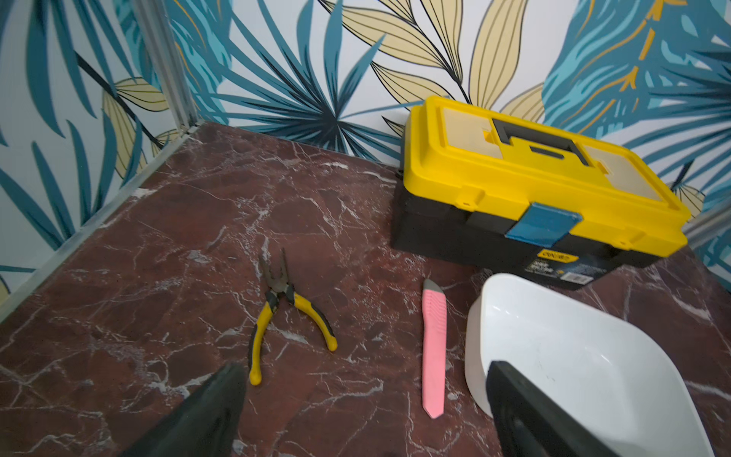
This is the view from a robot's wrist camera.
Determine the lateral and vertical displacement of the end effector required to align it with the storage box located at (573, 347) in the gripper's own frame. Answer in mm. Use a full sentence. In the end effector's frame, pointing the fingers straight at the storage box located at (573, 347) calls for a shift of 299 millimeters to the right and 221 millimeters down.
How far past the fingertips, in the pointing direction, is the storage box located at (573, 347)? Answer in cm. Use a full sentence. The forward distance from the fingertips along the tool axis to the storage box located at (573, 347) is 19.1 centimeters.
